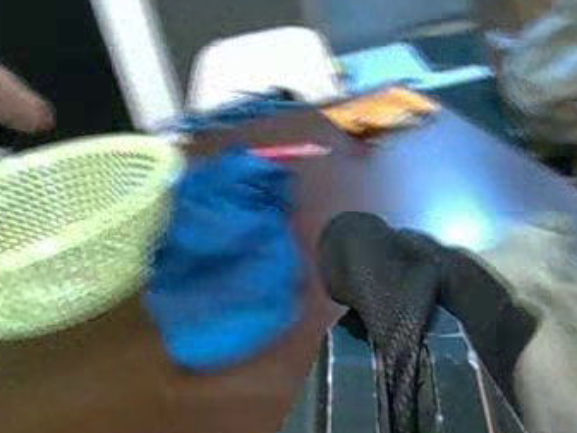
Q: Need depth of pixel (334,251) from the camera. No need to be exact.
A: 0.11 meters.
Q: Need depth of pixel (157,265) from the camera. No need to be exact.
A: 0.61 meters.
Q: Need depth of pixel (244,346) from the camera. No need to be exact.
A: 0.53 meters.
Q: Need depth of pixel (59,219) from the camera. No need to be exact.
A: 0.80 meters.
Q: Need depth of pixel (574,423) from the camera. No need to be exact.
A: 0.40 meters.
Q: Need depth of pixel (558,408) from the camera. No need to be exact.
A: 0.40 meters.
